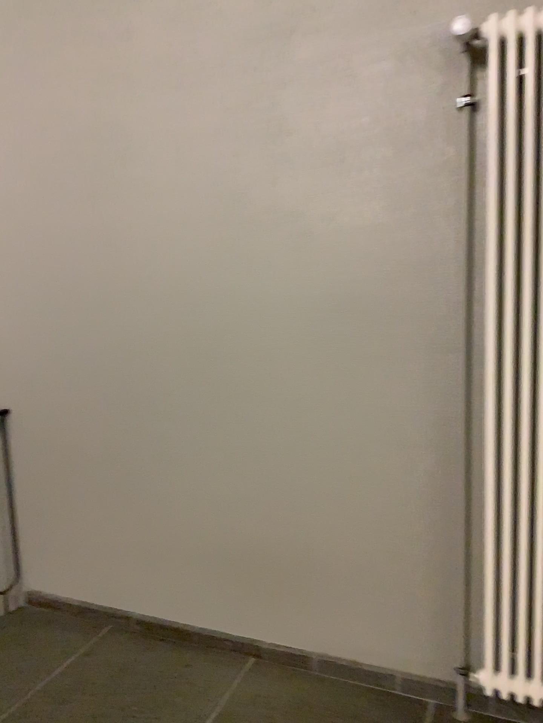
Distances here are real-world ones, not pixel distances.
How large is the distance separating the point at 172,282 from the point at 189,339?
0.73 feet

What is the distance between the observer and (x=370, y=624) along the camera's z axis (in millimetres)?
2125

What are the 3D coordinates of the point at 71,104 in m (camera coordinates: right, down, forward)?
(-0.78, -0.98, 2.36)

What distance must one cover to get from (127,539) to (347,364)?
1249 millimetres

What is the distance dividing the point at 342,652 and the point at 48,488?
4.71ft

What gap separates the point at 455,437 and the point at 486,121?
95 centimetres

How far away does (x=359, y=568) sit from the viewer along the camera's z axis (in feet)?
6.94

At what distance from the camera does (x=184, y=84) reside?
2.15m

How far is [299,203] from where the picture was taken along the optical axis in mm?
2029

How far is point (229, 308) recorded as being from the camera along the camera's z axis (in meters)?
2.19

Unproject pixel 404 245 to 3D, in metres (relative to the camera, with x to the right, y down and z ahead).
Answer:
(0.43, -0.34, 1.91)

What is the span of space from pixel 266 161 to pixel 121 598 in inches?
74.9

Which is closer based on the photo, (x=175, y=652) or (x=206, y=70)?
(x=206, y=70)

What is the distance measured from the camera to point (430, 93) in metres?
1.81

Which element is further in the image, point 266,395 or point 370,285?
point 266,395

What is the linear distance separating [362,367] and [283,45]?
1.10 metres

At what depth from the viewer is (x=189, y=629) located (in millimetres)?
2441

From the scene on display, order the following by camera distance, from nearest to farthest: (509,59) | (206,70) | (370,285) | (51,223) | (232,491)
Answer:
1. (509,59)
2. (370,285)
3. (206,70)
4. (232,491)
5. (51,223)

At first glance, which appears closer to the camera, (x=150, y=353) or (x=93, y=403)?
(x=150, y=353)

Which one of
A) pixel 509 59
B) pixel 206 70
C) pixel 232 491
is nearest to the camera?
pixel 509 59

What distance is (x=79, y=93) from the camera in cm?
233

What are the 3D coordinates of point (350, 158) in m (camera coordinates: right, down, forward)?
(0.26, -0.63, 1.94)

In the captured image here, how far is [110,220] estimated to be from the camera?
2.35 meters
